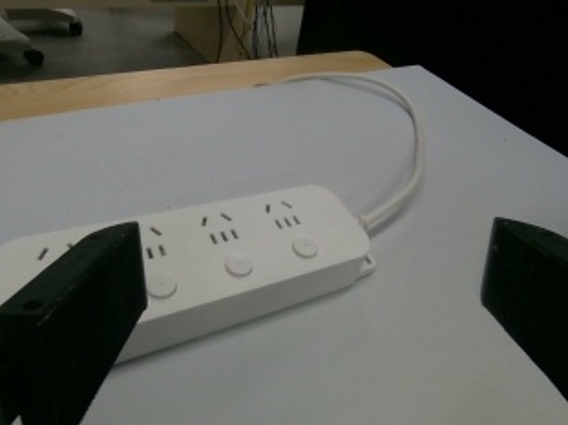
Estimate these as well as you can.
In terms of distance to the camera, between pixel (251,247) and pixel (139,199) the larger belongs to pixel (139,199).
From where the picture was taken, pixel (190,285) is about 0.198 m away.
Pixel (207,314) is at a depth of 0.200 m.
Straight-line distance, pixel (207,314) to pixel (139,199): 0.116 m.
Judging by eye, pixel (26,241) is 0.195 m from the camera.
Of pixel (103,312) and pixel (274,166), the camera is closer to pixel (103,312).
The direct distance between pixel (274,166) and pixel (26,241) works out to 0.194 m.
